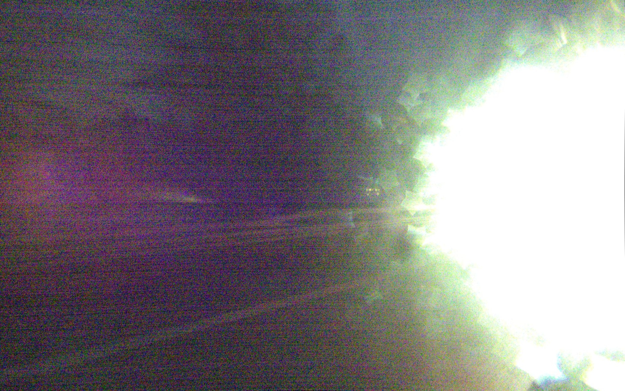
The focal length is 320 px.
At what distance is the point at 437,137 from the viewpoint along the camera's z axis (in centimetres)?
4376

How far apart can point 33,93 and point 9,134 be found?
51.1 inches

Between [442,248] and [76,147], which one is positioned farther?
[76,147]

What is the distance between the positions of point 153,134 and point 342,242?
6430 millimetres

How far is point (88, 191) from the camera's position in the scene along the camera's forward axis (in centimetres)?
1024

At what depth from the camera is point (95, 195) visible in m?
10.5

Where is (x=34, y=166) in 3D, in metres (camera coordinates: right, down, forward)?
(-7.61, -0.68, 8.99)

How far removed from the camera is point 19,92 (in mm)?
9028

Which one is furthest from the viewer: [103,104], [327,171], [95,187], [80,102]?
[327,171]

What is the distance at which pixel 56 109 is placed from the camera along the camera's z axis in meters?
9.64

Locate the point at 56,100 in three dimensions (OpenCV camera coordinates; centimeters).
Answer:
(-745, -261, 957)

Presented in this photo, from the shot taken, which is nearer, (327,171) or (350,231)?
(350,231)

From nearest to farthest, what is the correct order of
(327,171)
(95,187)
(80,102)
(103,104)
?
(103,104), (80,102), (95,187), (327,171)

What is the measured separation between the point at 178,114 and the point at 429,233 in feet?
32.4

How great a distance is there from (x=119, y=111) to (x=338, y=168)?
1601 cm

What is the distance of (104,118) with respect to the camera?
9.06 m

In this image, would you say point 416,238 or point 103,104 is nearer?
point 103,104

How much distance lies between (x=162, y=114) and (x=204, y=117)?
1.49m

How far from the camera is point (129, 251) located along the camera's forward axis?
606 centimetres

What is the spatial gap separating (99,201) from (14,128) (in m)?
3.78

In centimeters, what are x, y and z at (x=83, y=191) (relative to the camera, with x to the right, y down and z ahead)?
(-665, -2, 954)

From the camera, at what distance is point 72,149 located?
9.28 metres

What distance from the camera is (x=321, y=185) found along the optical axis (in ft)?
90.2
